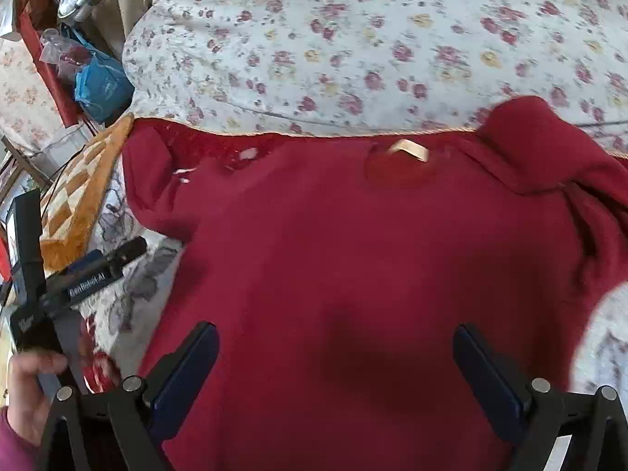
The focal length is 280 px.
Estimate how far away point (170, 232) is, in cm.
31.2
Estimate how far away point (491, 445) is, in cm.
11.8
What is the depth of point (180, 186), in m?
0.45
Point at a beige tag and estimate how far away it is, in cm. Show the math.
Position in the image: (407, 149)
Opposite edges: (392, 144), (428, 154)
Apparent size = sqrt((428 - 392)**2 + (154 - 144)**2) = 37 px
Actual size ~ 4.4 cm
Distance = focal length * actual size / apparent size = 280 * 4.4 / 37 = 33.3 cm
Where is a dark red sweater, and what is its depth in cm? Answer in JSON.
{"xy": [364, 256], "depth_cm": 22.6}
